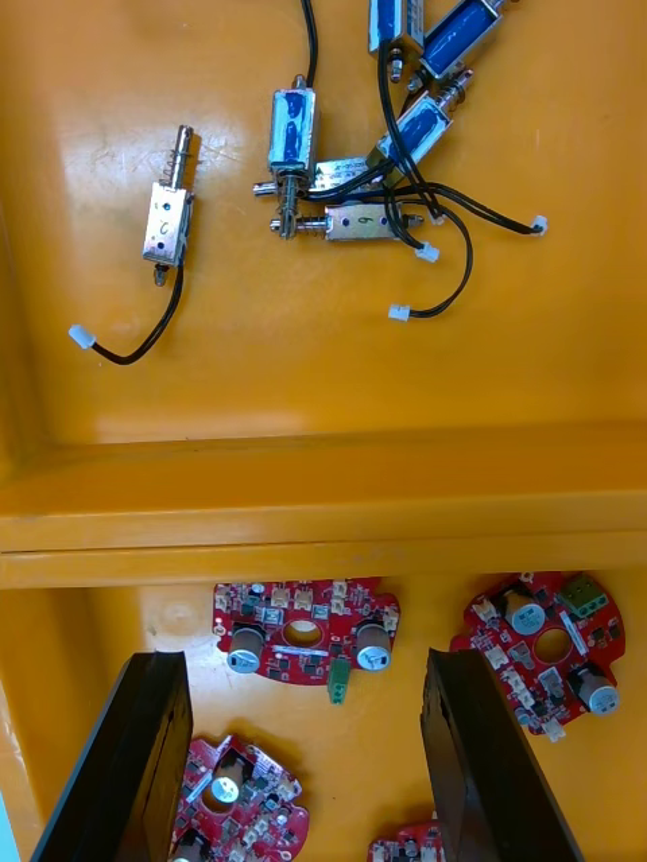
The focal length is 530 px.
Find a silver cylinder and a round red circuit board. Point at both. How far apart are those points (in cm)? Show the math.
Silver cylinder: pixel (374, 648), depth ≈ 24.4 cm
Round red circuit board: pixel (539, 692), depth ≈ 26.5 cm
Gap in the image plane ≈ 9.2 cm
Depth gap = 26.5 - 24.4 = 2.1 cm
Total distance = √(gap in the image plane² + depth gap²) = √(9.2² + 2.1²) = 9.4 cm
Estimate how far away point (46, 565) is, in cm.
19.6
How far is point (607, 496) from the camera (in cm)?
17.9
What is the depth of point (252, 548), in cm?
19.0
